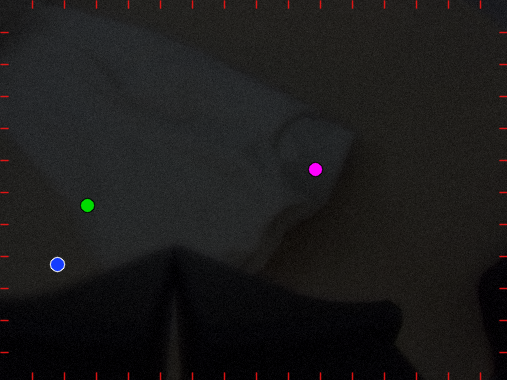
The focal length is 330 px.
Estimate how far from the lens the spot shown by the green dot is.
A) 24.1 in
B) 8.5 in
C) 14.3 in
B
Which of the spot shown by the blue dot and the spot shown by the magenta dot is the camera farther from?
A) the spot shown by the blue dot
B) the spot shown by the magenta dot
A
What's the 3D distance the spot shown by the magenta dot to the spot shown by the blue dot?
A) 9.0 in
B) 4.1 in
A
